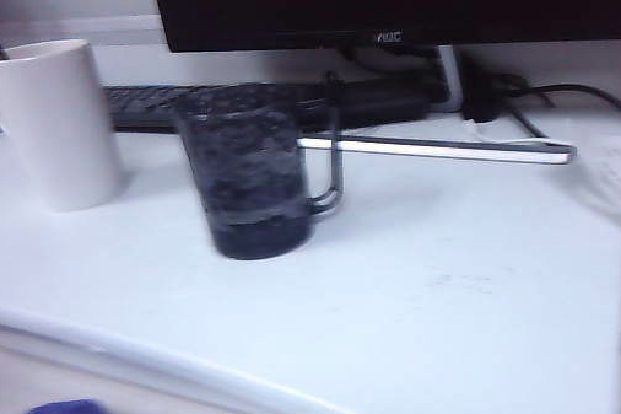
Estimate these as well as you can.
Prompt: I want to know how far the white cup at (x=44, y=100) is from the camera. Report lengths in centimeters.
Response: 42.3 cm

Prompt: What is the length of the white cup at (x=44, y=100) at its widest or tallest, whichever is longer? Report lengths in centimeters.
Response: 14.4 cm

